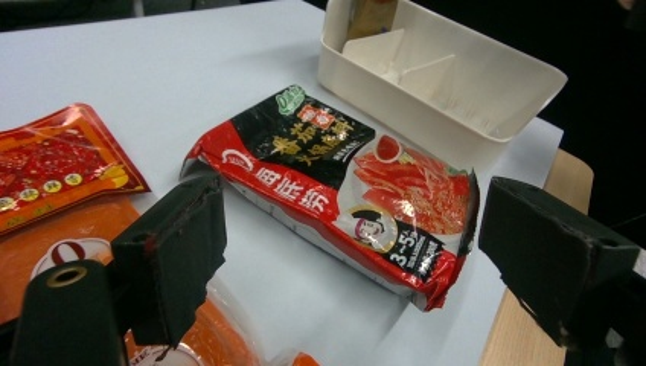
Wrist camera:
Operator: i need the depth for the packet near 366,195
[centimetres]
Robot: About 23.0 cm
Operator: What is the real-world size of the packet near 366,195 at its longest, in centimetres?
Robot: About 19.5 cm
